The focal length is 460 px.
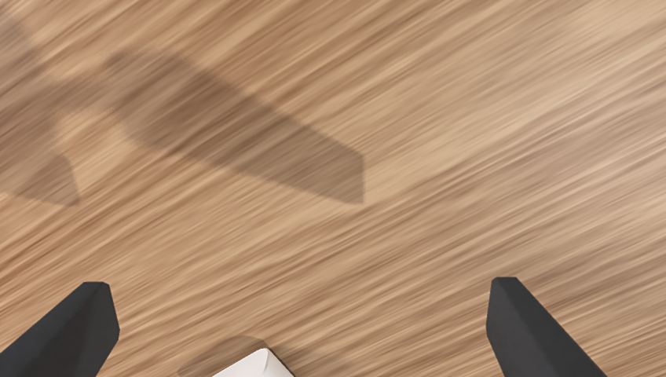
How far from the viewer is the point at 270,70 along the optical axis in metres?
0.144

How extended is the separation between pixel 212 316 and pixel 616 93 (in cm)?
16.2

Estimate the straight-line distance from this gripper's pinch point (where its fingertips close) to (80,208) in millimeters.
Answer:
98

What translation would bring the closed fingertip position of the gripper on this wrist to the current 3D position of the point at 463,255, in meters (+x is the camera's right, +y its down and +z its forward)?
(0.056, -0.005, 0.054)

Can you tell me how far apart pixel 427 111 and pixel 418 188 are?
27mm

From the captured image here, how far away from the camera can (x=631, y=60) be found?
0.141m

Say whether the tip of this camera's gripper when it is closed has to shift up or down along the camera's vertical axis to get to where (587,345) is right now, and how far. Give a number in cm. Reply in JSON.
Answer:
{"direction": "down", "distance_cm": 3.3}

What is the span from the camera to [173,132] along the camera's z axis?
15.2 centimetres

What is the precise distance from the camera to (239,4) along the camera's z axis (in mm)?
138

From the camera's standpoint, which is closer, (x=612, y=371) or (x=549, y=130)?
(x=549, y=130)

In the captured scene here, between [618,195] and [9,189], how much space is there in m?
0.212

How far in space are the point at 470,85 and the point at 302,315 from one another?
0.104 meters

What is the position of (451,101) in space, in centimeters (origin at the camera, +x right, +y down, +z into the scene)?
(3.8, -2.8, 14.7)

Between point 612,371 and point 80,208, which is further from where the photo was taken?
point 612,371

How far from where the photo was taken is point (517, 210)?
0.160 metres

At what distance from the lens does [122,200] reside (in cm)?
16.2

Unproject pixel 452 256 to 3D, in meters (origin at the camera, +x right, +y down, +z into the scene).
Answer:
(0.044, 0.025, 0.167)

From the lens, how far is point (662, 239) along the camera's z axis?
0.534ft

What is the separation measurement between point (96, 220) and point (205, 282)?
0.147ft

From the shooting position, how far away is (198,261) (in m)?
0.170

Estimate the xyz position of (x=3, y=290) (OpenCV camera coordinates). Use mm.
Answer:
(-127, 39, 176)

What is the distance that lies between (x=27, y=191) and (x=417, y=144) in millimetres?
137

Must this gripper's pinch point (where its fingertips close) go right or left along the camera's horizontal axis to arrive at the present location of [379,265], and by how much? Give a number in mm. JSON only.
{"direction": "right", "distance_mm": 25}

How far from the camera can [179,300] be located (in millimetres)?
176
